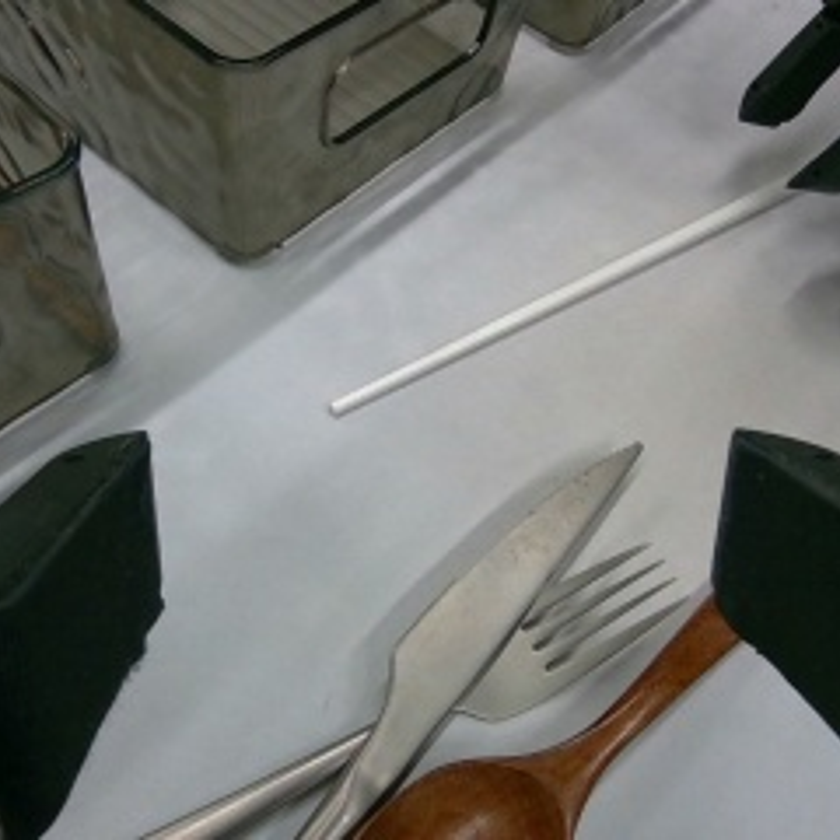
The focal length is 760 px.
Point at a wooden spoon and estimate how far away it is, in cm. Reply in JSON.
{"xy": [505, 796], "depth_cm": 17.2}
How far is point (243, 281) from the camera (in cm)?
24.8
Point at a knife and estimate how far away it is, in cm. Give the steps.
Location: (453, 642)
Edges: (429, 609), (492, 659)
Size in the image = √((492 − 429)² + (659 − 609)²) = 80 px
Real size ≈ 2.1 cm
Depth = focal length × real size ÷ size in the image = 760 × 2.1 ÷ 80 = 19.9 cm
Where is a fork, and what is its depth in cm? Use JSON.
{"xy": [551, 656], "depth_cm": 20.0}
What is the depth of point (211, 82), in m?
0.192
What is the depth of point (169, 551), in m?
0.203
